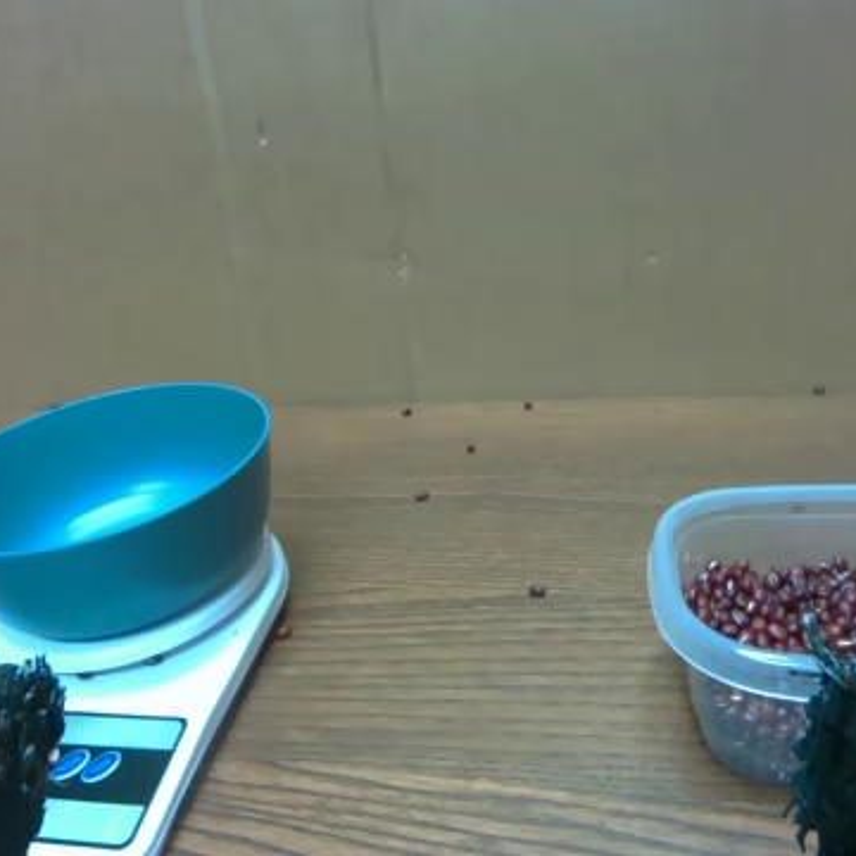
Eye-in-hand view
Give me the side offset to the white scale at (150,681), measured from the fingertips. (in metres)
0.129m to the left.
Teleop check — nudging the hand 0.1m forward, would it still be short of the white scale at (150,681)? Return a boolean.
True
